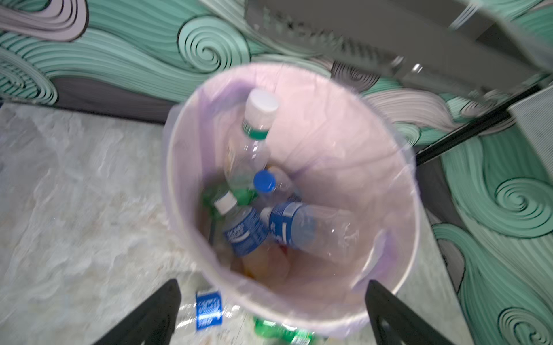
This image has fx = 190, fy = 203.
Query: Give your best guess for how wide the blue label at (248,234) is.
1. 16.5 cm
2. 28.3 cm
3. 9.6 cm
4. 5.6 cm
Result: 4
Query: what is distance of the blue label at (248,234) to the camera
1. 29.4 cm
2. 50.2 cm
Result: 1
